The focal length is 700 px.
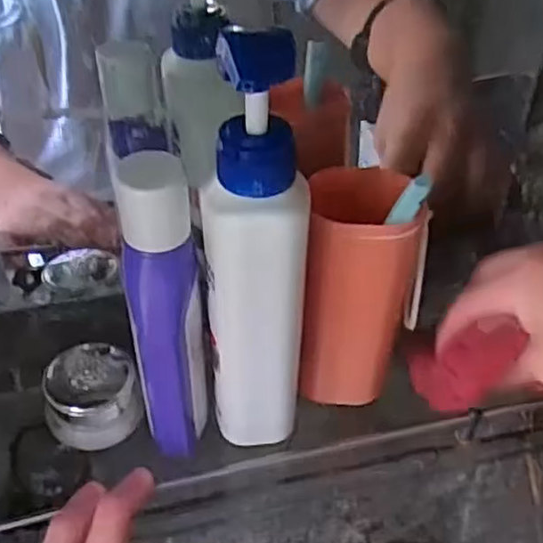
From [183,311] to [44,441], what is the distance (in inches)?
6.36

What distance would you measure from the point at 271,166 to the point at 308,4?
0.549 metres

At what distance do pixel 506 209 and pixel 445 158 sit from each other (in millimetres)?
57

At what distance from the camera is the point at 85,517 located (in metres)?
0.355

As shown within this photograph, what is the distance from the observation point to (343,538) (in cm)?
73.5

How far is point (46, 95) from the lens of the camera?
842 millimetres

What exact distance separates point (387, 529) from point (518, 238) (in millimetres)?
388

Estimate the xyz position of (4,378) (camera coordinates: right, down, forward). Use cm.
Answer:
(-17.9, 7.2, 46.8)

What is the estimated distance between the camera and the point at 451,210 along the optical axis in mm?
509

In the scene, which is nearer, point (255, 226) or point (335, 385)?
point (255, 226)

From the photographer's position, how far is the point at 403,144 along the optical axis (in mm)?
507

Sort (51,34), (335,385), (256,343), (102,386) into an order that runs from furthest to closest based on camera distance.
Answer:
(51,34)
(335,385)
(102,386)
(256,343)

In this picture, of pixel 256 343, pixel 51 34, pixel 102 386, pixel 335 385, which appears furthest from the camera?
pixel 51 34

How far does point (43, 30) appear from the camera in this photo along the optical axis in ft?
2.615

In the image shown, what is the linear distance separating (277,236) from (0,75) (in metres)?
0.631

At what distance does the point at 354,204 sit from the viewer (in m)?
0.379

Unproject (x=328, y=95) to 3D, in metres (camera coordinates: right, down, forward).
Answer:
(0.037, -0.114, 0.455)

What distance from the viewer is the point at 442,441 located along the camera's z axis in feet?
1.382

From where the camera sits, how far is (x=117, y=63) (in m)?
0.409

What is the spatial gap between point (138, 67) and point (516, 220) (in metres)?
0.274

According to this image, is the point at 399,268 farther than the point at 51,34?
No

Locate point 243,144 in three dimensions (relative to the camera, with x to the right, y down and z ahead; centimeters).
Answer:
(-1.2, -5.4, 30.0)
